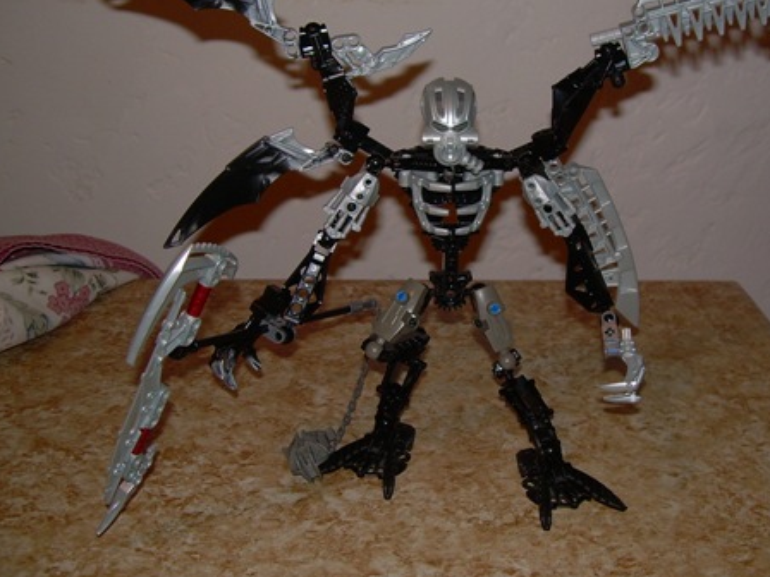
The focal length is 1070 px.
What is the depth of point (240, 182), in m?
0.550
